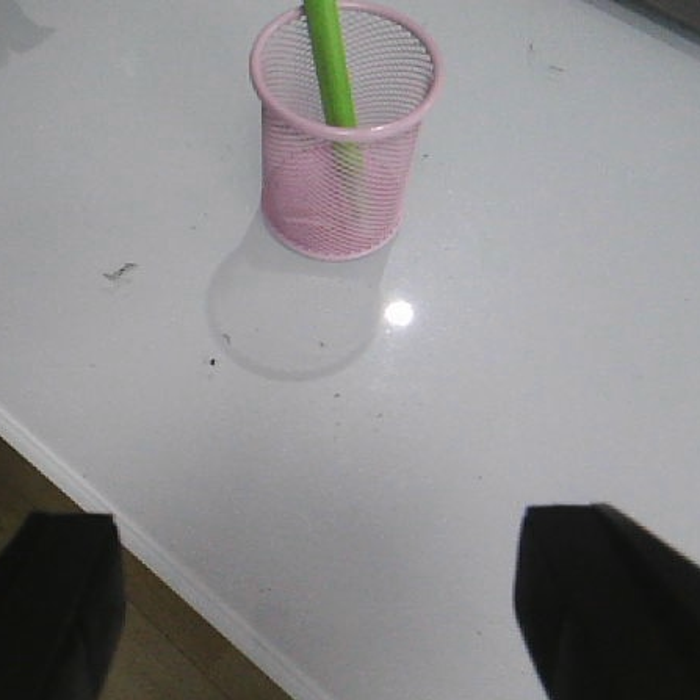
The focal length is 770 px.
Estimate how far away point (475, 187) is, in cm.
45.1
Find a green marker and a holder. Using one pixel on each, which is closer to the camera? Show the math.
Green marker: at (329, 61), depth ≈ 37.3 cm
Holder: at (346, 135), depth ≈ 33.6 cm
Depths: 33.6 < 37.3
Closer: holder
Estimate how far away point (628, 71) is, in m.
0.500
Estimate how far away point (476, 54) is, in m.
0.503
